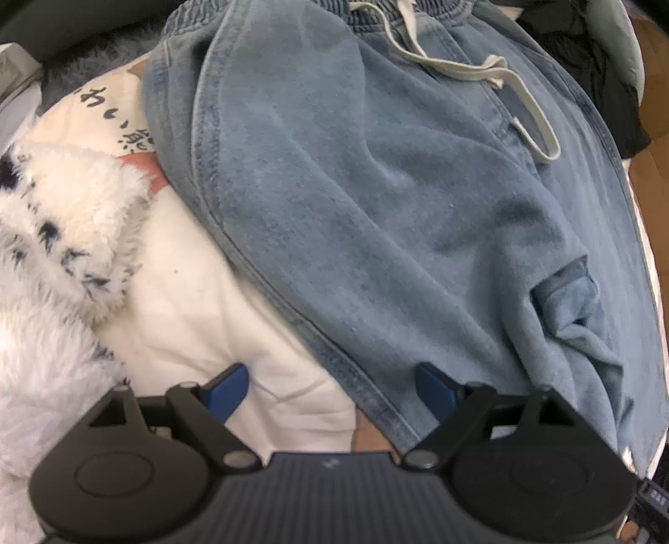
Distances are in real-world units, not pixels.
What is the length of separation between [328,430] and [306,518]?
4.81 inches

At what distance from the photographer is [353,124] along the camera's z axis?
16.3 centimetres

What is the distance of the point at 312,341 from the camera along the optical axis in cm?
14.8

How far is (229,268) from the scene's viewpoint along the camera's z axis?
0.456 feet

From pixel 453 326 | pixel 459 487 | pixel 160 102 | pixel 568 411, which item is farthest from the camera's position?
pixel 453 326

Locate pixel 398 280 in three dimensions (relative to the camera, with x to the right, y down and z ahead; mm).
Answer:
(34, -5, 157)

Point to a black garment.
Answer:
[586, 63]

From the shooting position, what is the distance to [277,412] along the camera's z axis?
149mm

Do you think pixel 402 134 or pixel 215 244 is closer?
pixel 215 244

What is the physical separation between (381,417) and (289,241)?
10.5cm

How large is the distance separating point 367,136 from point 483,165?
0.076 metres

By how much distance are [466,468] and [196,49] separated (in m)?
0.203

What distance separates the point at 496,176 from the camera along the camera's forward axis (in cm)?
16.7

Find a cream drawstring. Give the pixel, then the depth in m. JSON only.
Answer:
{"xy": [502, 80], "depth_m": 0.196}

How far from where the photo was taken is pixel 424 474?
0.053 m

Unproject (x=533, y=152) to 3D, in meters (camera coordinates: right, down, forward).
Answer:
(0.172, -0.118, 0.206)

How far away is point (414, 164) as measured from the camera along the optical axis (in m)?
0.175

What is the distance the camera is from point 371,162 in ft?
0.545

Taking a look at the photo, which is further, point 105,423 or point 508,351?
point 508,351
